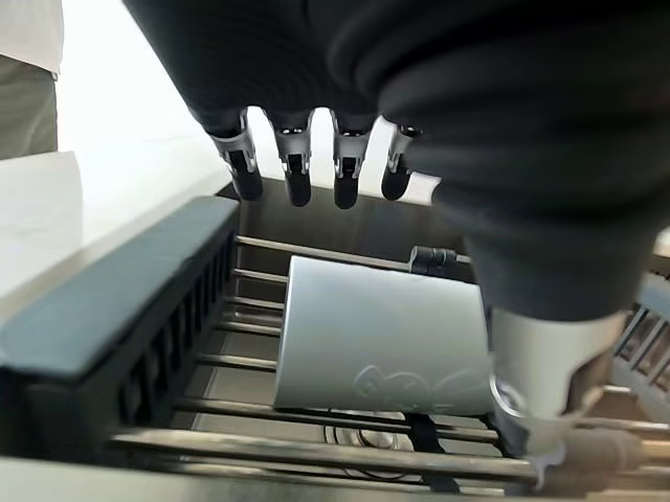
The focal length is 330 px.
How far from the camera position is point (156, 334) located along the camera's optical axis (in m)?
0.107

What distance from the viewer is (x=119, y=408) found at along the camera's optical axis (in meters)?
0.090

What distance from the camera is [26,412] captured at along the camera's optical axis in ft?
0.239

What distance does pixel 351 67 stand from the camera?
62 millimetres

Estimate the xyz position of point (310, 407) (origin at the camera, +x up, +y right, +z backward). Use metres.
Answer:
(-0.063, -0.014, -0.151)

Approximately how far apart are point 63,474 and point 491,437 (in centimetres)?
15.0

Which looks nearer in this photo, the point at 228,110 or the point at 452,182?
the point at 452,182

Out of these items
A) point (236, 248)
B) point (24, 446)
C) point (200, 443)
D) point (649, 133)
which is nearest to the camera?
point (649, 133)

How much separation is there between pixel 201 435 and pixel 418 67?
11.3 cm

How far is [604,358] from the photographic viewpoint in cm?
7.5

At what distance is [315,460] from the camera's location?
9.8 cm

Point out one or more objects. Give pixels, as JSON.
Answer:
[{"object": "white cup", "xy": [382, 340]}]

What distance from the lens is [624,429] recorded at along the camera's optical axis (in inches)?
5.44

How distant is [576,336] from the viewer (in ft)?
0.228

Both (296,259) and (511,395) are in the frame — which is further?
(296,259)

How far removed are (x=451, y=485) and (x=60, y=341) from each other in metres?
0.112

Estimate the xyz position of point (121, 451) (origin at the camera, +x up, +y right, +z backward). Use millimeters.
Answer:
(-50, -61, -91)

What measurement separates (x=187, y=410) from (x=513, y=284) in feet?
0.401
